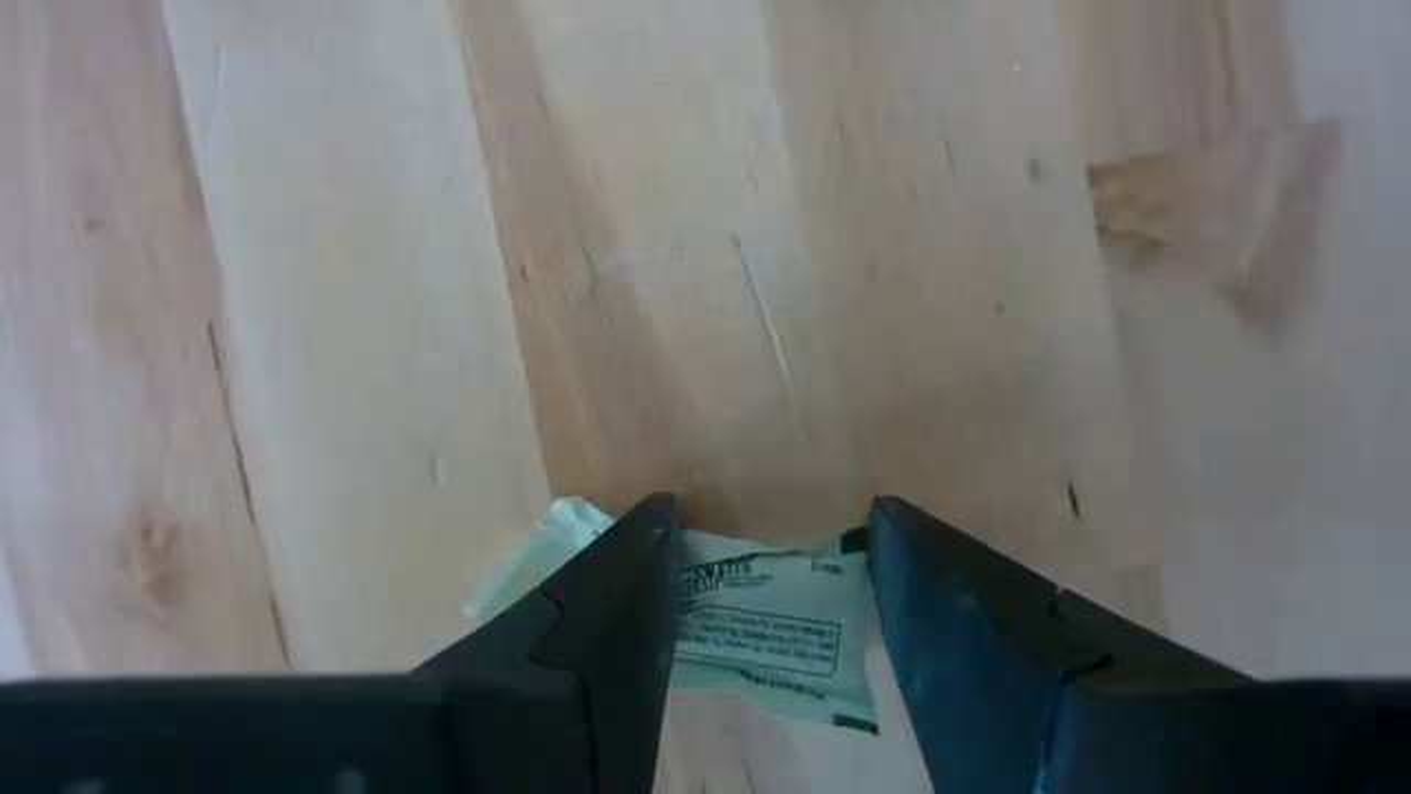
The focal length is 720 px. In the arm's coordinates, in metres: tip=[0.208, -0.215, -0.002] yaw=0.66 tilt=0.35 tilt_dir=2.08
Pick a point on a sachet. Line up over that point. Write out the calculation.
Sachet: pixel (761, 627)
Where the gripper would land: (777, 528)
Offset right in the image ~ -0.003 m
Offset up in the image ~ -0.013 m
Image right, in the arm's axes = (cos(yaw), sin(yaw)) = (cos(0.66), sin(0.66)) = (0.790, 0.613)
Image up, in the arm's axes = (-sin(yaw), cos(yaw)) = (-0.613, 0.790)
Move = offset right * image right + offset up * image up = -0.003 * (0.790, 0.613) + (-0.013) * (-0.613, 0.790) = (0.006, -0.012) m
New position = tip + move = (0.208, -0.215) + (0.006, -0.012) = (0.214, -0.227) m
Distance to move = sqrt(0.006**2 + (-0.012)**2) = 0.013 m
Lined up already (within 0.02 m)? 0.013 < 0.02, so yes
